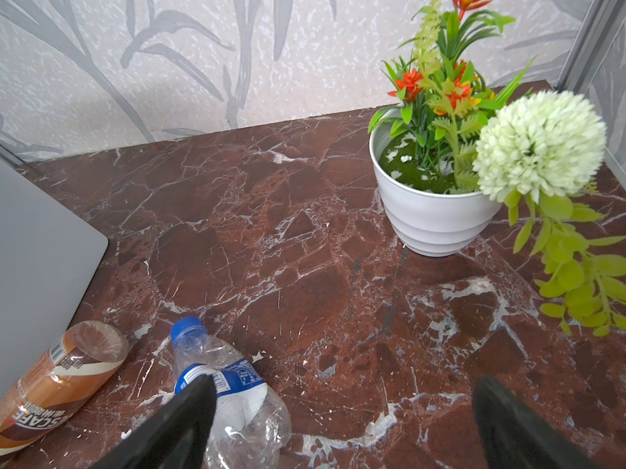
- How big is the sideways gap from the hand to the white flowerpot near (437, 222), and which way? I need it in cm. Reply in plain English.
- Laterally, the white flowerpot lies away from the gripper tips by 8.3 cm right.
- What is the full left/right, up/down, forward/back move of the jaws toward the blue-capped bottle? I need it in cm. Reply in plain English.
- The arm brings its fingertips to the blue-capped bottle by translating the gripper 7.0 cm left, 13.6 cm down and 5.9 cm forward.
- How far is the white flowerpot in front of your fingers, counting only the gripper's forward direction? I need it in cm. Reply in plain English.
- Along the gripper's pointing direction, the white flowerpot lies ahead of the fingertips by 13.9 cm.
